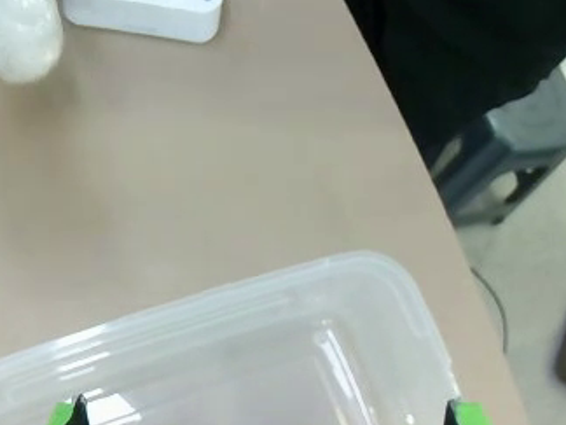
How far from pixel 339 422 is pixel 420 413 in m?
0.062

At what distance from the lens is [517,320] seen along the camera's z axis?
1518 mm

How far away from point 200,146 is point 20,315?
0.633 ft

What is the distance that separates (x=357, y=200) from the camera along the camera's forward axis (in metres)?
0.515

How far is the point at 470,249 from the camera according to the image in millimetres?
1550

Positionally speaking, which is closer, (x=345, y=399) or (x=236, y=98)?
(x=345, y=399)

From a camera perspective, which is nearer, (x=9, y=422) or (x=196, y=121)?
(x=9, y=422)

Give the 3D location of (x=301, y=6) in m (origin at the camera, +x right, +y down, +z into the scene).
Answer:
(0.019, -0.193, 0.575)

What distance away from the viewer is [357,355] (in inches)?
18.46

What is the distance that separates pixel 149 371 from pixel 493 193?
1228 millimetres

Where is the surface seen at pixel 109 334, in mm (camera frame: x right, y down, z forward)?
(-101, 71, 355)

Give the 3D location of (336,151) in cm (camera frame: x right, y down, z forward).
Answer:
(4.5, -5.1, 52.7)

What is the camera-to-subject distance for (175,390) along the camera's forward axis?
0.435 metres

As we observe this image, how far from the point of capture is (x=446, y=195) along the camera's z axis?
4.364ft

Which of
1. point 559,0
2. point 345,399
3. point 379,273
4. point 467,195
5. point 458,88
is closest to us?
point 379,273

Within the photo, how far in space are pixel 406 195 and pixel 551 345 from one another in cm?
120.4

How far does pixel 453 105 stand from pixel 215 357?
48.1 cm

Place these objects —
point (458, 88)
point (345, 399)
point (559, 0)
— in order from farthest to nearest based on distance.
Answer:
point (458, 88) > point (559, 0) > point (345, 399)

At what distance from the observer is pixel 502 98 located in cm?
73.8

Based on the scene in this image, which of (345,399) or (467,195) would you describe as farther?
(467,195)

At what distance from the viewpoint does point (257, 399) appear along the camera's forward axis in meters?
0.445

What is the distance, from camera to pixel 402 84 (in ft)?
2.554

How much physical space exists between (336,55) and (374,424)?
1.047 ft
